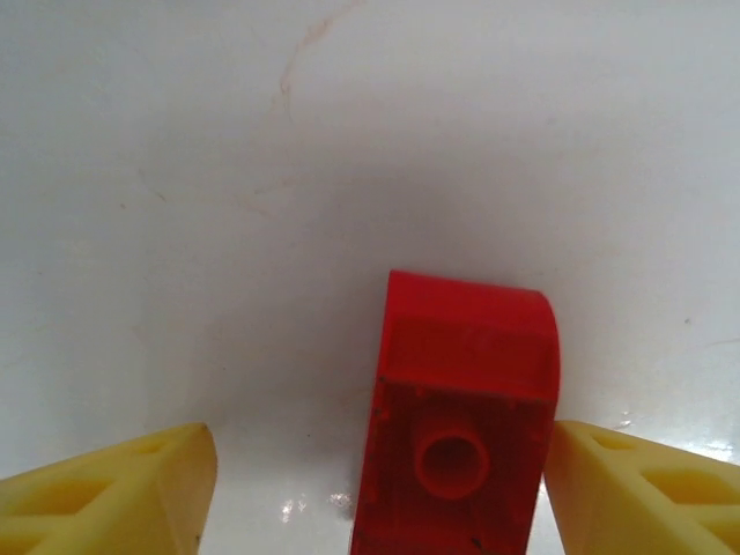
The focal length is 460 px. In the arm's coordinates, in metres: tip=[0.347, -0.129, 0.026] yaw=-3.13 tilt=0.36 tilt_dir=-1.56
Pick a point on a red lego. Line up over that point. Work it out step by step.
Red lego: pixel (468, 376)
Spot straight below the gripper: (378, 446)
Error right in the image ~ 0.016 m
Error up in the image ~ 0.018 m
Image right, in the arm's axes = (cos(yaw), sin(yaw)) = (cos(-3.13), sin(-3.13)) = (-1.000, -0.012)
Image up, in the arm's axes = (-sin(yaw), cos(yaw)) = (0.012, -1.000)
Move = error right * image right + error up * image up = 0.016 * (-1.000, -0.012) + 0.018 * (0.012, -1.000) = (-0.016, -0.018) m
Target = tip + move = (0.347, -0.129) + (-0.016, -0.018) = (0.331, -0.147) m
Length of the move = sqrt((-0.016)**2 + (-0.018)**2) = 0.024 m
Lined up before moving (within 0.02 m)? 0.024 >= 0.02, so no
